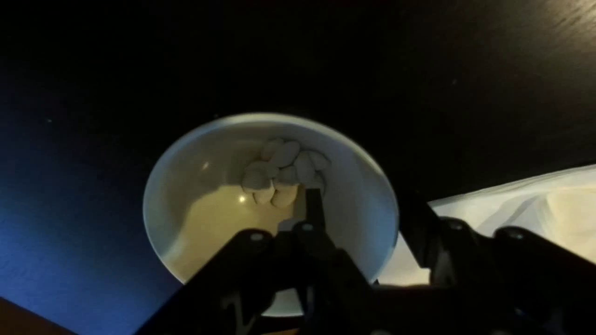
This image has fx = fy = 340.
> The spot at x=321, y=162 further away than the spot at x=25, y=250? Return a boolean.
False
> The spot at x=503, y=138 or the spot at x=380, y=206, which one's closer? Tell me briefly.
The spot at x=380, y=206, it seems.
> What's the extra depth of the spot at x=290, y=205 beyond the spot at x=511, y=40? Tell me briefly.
About 0.044 m further away.
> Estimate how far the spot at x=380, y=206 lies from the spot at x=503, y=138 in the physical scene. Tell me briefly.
About 0.092 m, straight-line.
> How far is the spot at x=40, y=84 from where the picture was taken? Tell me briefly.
0.199 m from the camera.
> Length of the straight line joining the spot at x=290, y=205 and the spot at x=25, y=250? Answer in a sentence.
I'd say 0.222 m.
